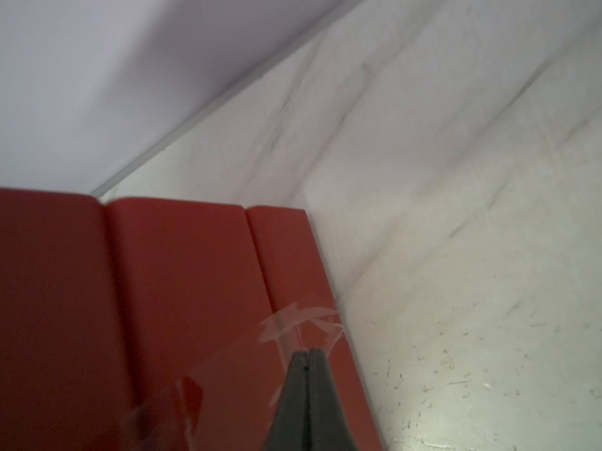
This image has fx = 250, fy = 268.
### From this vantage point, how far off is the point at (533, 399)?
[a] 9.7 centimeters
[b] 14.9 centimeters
[b] 14.9 centimeters

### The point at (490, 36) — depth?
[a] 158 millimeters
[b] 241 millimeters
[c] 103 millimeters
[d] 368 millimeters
[a] 158 millimeters

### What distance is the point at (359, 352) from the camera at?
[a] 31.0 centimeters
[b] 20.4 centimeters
[b] 20.4 centimeters

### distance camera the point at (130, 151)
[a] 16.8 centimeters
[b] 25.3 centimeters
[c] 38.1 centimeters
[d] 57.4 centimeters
[c] 38.1 centimeters

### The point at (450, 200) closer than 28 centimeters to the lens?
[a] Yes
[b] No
[a] Yes

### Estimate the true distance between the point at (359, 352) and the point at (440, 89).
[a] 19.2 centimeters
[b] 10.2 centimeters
[a] 19.2 centimeters

